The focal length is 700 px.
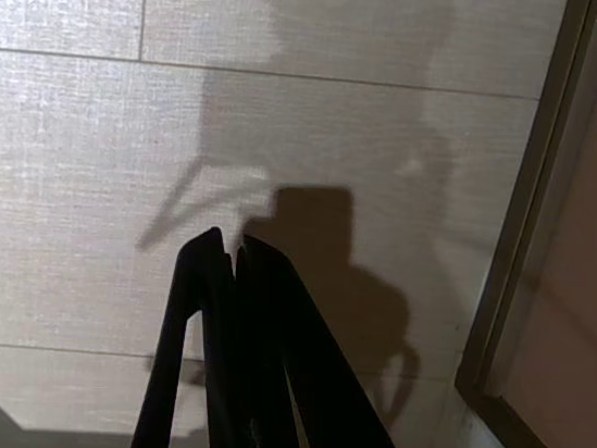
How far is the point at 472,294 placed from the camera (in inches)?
19.73

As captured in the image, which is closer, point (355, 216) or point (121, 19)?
point (121, 19)

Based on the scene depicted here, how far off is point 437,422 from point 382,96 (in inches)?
9.47

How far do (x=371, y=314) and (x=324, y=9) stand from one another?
201mm

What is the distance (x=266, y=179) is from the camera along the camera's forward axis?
1.491 feet

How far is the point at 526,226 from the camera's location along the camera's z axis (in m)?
0.463

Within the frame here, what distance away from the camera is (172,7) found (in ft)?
1.363

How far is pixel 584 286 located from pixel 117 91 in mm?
290

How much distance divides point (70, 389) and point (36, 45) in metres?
0.233

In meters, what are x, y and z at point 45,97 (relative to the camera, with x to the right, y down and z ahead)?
(-0.155, -0.078, 0.415)

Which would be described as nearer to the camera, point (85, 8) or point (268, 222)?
point (85, 8)

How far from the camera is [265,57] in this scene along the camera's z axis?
0.433 meters

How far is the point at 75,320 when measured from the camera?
458 millimetres

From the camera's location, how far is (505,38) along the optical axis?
1.498 ft

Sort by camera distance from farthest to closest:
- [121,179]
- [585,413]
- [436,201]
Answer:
[436,201], [121,179], [585,413]

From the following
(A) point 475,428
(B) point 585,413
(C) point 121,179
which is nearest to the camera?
(B) point 585,413

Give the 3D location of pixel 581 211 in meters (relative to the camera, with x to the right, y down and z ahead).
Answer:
(0.157, -0.006, 0.433)

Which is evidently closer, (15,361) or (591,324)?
(591,324)

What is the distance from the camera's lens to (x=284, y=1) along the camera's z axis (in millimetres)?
427

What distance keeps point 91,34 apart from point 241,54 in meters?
0.090

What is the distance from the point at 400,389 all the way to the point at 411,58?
0.227 metres

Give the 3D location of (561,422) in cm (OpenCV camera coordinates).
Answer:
(14.5, 11.3, 41.7)

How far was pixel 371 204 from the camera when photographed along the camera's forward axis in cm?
47.1
